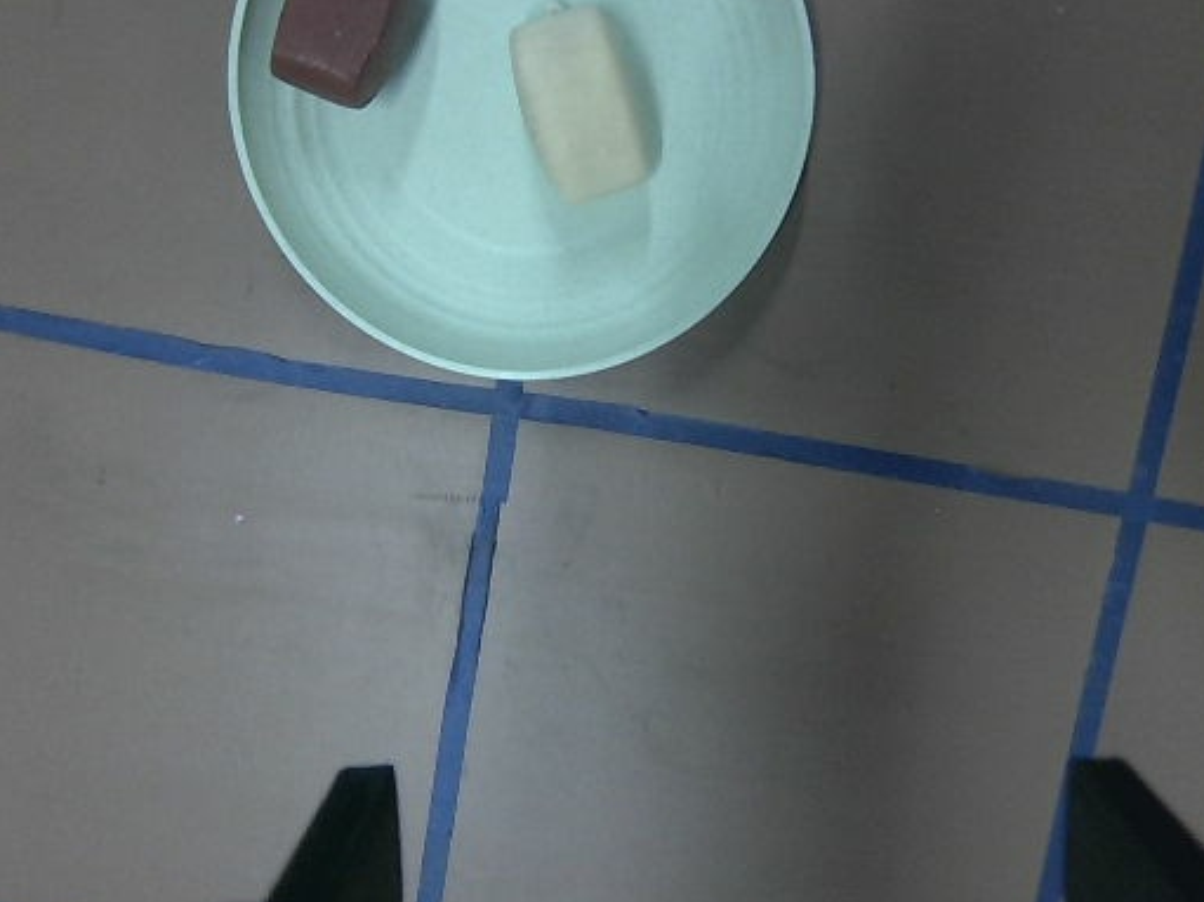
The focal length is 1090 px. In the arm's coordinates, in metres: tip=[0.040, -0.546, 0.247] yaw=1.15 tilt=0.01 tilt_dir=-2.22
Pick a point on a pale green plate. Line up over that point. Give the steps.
Pale green plate: at (415, 210)
Going straight down, the gripper lands at: (680, 480)
Offset right in the picture ~ -0.096 m
Offset up in the picture ~ 0.102 m
Picture right, in the arm's axes = (cos(yaw), sin(yaw)) = (cos(1.15), sin(1.15)) = (0.408, 0.913)
Picture up, in the arm's axes = (-sin(yaw), cos(yaw)) = (-0.913, 0.408)
Move = offset right * picture right + offset up * picture up = -0.096 * (0.408, 0.913) + 0.102 * (-0.913, 0.408) = (-0.132, -0.046) m
Goal = tip + move = (0.040, -0.546) + (-0.132, -0.046) = (-0.092, -0.592) m
Length of the move = sqrt((-0.132)**2 + (-0.046)**2) = 0.140 m
Already lined up (within 0.02 m)? 0.140 >= 0.02, so no
